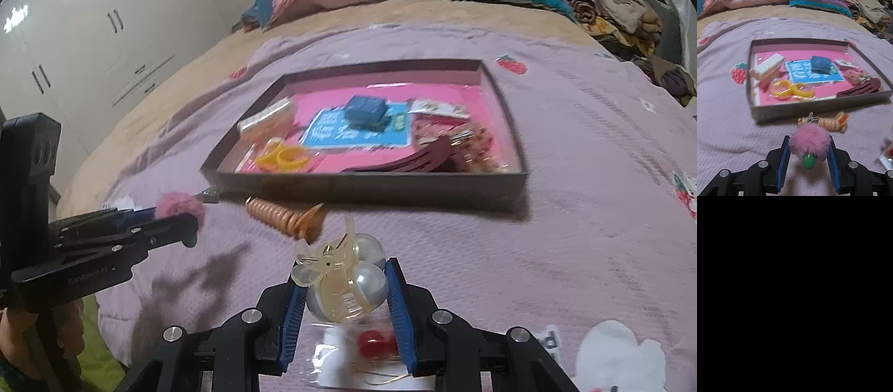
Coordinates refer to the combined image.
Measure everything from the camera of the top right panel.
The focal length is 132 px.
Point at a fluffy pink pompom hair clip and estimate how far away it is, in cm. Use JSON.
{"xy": [809, 143], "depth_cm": 9.8}
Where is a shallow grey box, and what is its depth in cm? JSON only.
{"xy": [822, 109], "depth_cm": 20.6}
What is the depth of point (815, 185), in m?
0.14
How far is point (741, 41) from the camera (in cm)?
32.7
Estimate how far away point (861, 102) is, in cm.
23.1
